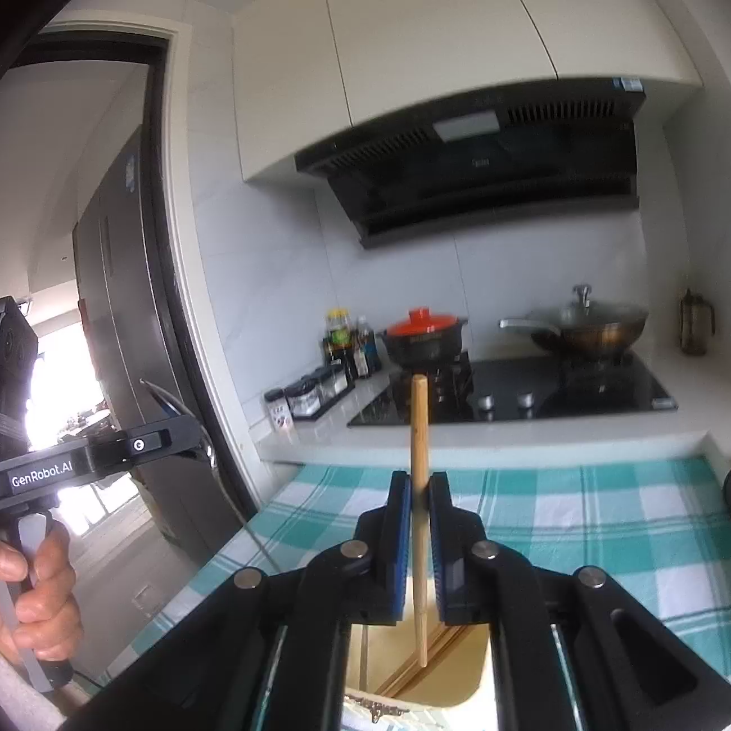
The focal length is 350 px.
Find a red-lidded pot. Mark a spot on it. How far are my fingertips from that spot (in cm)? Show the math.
Where the fingertips would meet: pixel (420, 484), depth ≈ 12.9 cm
Red-lidded pot: pixel (424, 338), depth ≈ 83.9 cm
Ahead = object depth - fingertip depth = 83.9 - 12.9 = 71.0 cm
Right of the fingertips ≈ 1.6 cm
Down from the fingertips ≈ -15.9 cm
Total distance = √(ahead² + right² + down²) = √(71.0² + 1.6² + (-15.9)²) = 72.8 cm
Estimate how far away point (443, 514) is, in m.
0.096
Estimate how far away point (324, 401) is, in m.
0.978
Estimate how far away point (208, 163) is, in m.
0.653
